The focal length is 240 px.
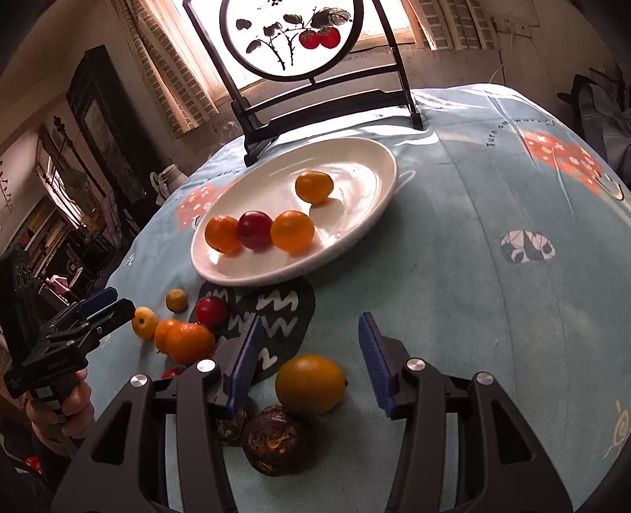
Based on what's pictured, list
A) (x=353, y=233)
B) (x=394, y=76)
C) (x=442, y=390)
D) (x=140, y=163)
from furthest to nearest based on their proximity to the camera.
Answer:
1. (x=140, y=163)
2. (x=394, y=76)
3. (x=353, y=233)
4. (x=442, y=390)

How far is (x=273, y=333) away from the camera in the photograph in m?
0.18

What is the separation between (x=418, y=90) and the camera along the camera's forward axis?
450 mm

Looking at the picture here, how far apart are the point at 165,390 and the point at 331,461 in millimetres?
105

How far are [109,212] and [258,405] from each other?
2115 mm

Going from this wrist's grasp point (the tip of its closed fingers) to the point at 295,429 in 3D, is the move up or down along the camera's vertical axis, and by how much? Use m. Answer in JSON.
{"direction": "down", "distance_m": 0.061}

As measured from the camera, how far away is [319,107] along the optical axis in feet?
1.39

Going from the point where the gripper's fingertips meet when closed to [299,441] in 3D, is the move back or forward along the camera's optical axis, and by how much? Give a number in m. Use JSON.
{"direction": "back", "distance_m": 0.022}

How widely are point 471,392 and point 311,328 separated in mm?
126

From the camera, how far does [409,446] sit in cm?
4.4

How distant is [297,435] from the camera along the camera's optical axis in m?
0.11

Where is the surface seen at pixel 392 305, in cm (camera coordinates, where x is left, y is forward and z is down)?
(-5.5, 15.9, 3.3)

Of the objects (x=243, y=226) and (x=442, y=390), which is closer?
(x=442, y=390)

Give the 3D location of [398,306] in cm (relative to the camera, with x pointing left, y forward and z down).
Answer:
(-5.9, 15.7, 3.3)

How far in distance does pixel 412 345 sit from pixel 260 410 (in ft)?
0.37

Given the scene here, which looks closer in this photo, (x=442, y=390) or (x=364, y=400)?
(x=442, y=390)

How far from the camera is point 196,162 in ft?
4.40

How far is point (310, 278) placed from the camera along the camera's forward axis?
0.21 meters

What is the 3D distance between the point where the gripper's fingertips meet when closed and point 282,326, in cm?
5.9

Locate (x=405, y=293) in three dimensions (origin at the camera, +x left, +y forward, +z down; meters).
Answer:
(-0.065, 0.161, 0.025)

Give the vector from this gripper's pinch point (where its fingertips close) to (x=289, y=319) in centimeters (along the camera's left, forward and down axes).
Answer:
(1.9, 5.3, 1.1)

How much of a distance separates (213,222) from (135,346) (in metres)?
0.20

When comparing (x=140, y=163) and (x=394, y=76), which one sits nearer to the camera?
(x=394, y=76)

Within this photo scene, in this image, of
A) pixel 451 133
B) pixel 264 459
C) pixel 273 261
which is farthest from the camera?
pixel 451 133

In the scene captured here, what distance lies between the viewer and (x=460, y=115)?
11.97 inches

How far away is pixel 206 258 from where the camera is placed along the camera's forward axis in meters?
0.26

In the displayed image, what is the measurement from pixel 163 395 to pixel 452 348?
148 millimetres
